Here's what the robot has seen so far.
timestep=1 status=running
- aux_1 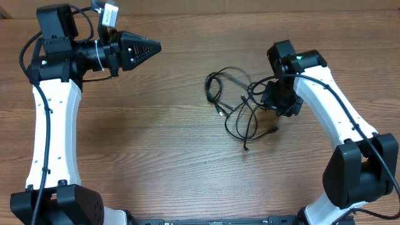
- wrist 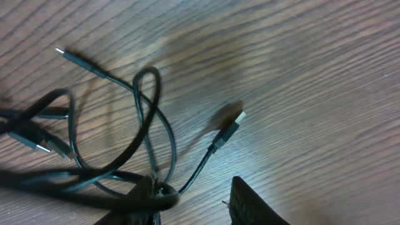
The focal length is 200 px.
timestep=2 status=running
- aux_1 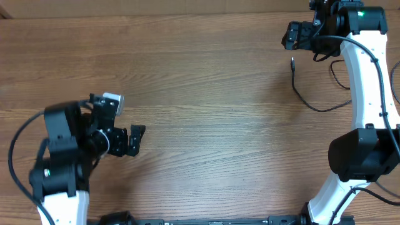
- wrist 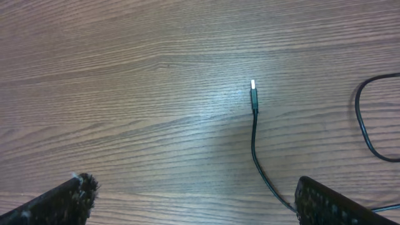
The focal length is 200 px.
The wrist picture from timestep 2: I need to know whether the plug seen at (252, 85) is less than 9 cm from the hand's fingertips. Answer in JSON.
{"estimate": false}
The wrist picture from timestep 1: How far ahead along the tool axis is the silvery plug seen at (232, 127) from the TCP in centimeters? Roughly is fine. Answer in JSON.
{"estimate_cm": 10}
